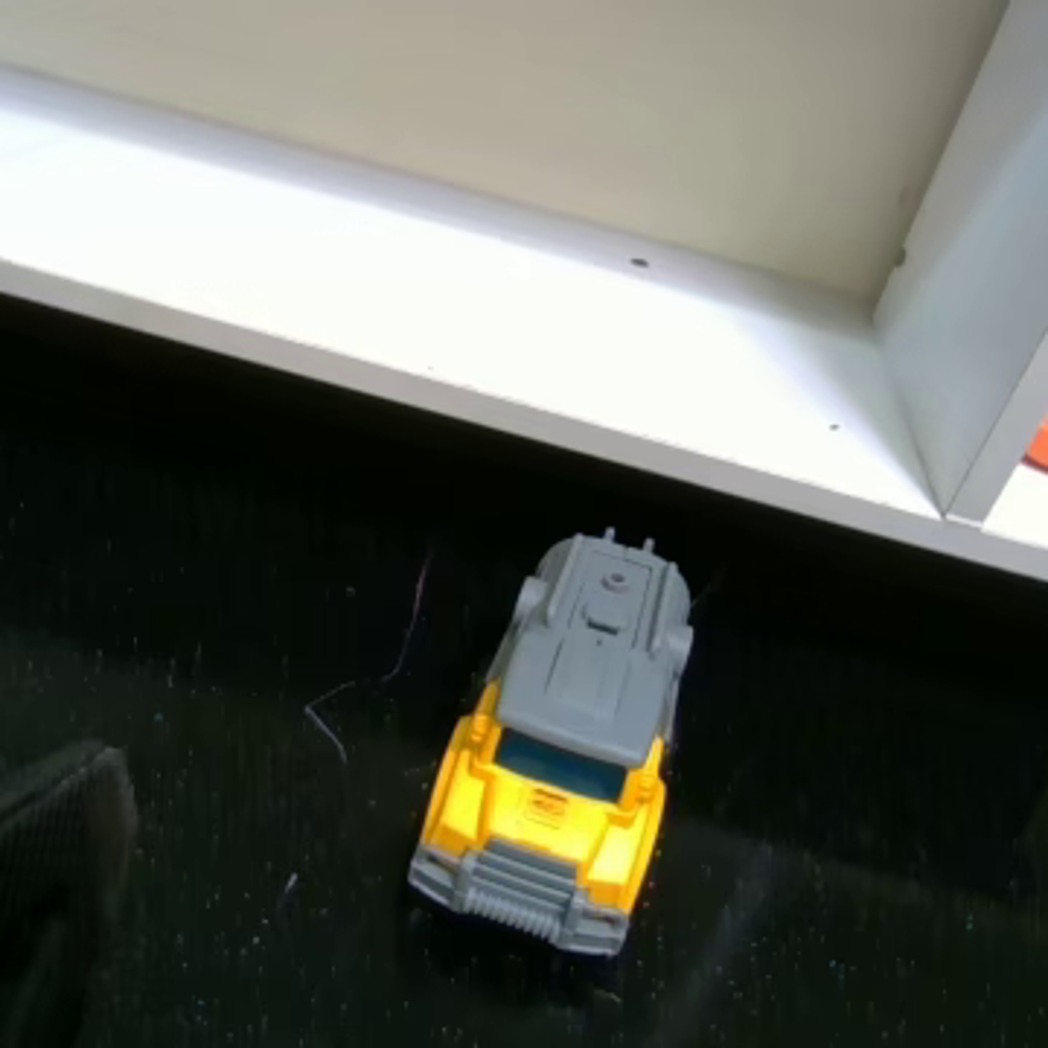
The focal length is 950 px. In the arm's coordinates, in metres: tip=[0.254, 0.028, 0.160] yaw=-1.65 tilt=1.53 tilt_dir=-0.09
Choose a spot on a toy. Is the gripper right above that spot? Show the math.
Toy: at (542, 816)
Going straight down, the gripper lands: below the picture
Error right in the picture ≈ 0.019 m
Error up in the picture ≈ 0.095 m
Picture right, in the arm's axes = (cos(yaw), sin(yaw)) = (cos(-1.65), sin(-1.65)) = (-0.079, -0.997)
Picture up, in the arm's axes = (-sin(yaw), cos(yaw)) = (0.997, -0.079)
Move = error right · picture right + error up · picture up = 0.019 · (-0.079, -0.997) + 0.095 · (0.997, -0.079) = (0.093, -0.026) m
Target = tip + move = (0.254, 0.028) + (0.093, -0.026) = (0.347, 0.002) m
Length of the move = √(0.093² + (-0.026)²) = 0.097 m
Lined up (within 0.02 m)? 0.097 ≥ 0.02, so no
